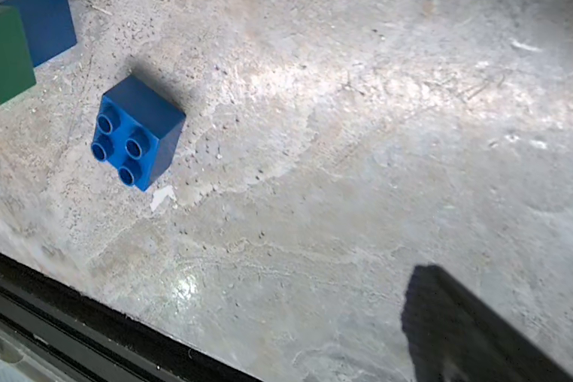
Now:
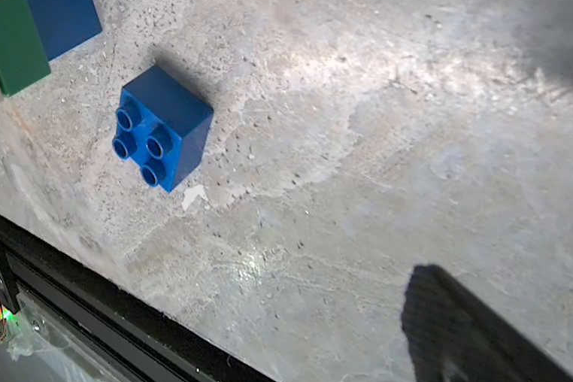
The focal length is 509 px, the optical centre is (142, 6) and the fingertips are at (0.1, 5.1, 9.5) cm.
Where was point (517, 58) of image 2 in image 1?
[442, 64]
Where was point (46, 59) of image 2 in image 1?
[32, 69]
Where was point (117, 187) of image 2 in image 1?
[85, 193]
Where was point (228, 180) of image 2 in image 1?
[196, 179]
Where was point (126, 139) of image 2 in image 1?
[105, 142]
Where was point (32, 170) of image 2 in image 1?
out of view
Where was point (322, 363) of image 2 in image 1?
[278, 344]
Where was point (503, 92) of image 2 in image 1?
[432, 92]
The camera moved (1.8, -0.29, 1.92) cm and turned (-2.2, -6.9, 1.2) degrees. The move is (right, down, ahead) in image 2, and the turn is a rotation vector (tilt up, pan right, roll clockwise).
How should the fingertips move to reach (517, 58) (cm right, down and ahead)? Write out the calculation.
Same point in image 1: (442, 64)
Lens distortion: small, but non-square pixels can throw off triangulation
Depth ≈ 11.6 cm
Right of the camera = (x - centre x) × depth / focal length = (517 - 142) × 11.6 / 509 = 8.5 cm
Down from the camera = (y - centre y) × depth / focal length = (58 - 6) × 11.6 / 509 = 1.2 cm
From the fingertips = (right, down, depth) - fingertips = (8.5, 1.2, 11.6) - (0.1, 5.1, 9.5) = (8.4, -3.9, 2.1) cm
Would the fingertips close on that exact spot? no
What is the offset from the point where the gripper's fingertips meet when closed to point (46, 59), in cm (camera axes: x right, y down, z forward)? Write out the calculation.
Same point in image 1: (32, 69)
Lens distortion: small
Without the rotation = (32, 69) rotated by (2.2, 6.9, -1.2) degrees = (96, 50)
Parallax in x = 96 - 46 = 50 px
Pixels from centre = 96 - 142 = -46 px
Depth = (focal length × move right - pixels from centre × move ahead) / parallax = (509 × 1.8 - (-46) × 1.92) / 50 = (916.2 - (-88.32)) / 50 = 1004.52 / 50 = 20.1 cm
Right of the camera ≈ -3.8 cm
Down from the camera ≈ 1.9 cm
From the fingertips = (right, down, depth) - fingertips = (-3.8, 1.9, 20.1) - (0.1, 5.1, 9.5) = (-3.9, -3.2, 10.6) cm
Would the fingertips close on that exact spot? no
